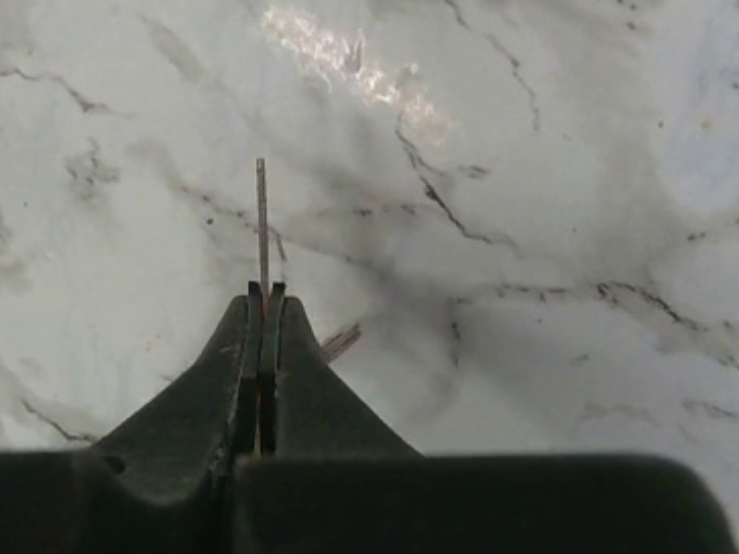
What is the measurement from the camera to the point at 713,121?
139 mm

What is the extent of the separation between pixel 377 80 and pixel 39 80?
8.9 centimetres

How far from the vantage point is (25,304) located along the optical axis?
0.216 metres

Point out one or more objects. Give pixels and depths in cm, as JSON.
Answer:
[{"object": "thin metal key", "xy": [261, 220], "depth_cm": 17.7}]

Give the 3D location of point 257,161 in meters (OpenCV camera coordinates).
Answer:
(-0.025, -0.025, 0.172)

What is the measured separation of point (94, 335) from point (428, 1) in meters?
0.125

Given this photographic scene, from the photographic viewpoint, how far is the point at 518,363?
6.63 inches

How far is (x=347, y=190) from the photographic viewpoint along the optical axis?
168 millimetres

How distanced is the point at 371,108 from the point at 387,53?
0.038 ft

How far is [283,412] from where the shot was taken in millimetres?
92

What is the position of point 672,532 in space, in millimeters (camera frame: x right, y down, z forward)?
(12, 10, 34)

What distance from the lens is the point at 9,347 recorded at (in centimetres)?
22.5

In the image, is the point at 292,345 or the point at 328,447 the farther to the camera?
the point at 292,345

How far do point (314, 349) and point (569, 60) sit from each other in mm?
71

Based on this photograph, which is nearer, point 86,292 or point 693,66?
point 693,66

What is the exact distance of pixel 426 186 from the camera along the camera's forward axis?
0.161 metres

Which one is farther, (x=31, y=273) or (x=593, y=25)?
(x=31, y=273)

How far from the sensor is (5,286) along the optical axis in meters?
0.217
